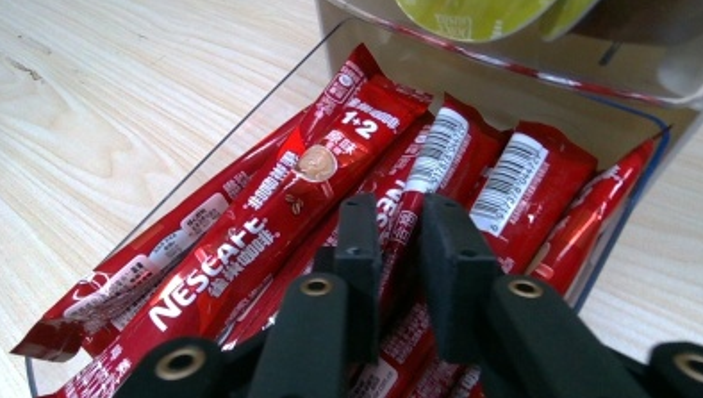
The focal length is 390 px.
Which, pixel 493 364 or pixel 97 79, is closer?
pixel 493 364

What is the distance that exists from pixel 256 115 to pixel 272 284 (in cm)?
16.0

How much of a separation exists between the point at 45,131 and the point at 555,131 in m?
0.317

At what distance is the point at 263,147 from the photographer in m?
0.142

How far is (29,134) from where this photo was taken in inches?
10.67

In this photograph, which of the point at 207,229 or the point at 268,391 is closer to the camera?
the point at 268,391

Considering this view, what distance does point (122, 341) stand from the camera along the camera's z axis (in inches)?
4.14

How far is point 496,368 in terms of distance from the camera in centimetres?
6.3

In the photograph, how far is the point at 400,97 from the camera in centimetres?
14.3

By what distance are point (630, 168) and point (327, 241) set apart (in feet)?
0.288

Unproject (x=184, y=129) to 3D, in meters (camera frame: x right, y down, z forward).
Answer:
(-0.109, -0.046, 0.256)

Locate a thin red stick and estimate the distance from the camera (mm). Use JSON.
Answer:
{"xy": [398, 216], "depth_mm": 95}

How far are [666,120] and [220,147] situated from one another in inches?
8.44

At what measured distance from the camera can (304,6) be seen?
1.094 ft

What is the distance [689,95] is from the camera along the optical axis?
0.279 ft

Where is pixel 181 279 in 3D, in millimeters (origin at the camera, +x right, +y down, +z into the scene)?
(-48, 23, 111)

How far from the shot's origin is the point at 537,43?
0.096m

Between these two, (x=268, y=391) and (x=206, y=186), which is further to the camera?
(x=206, y=186)
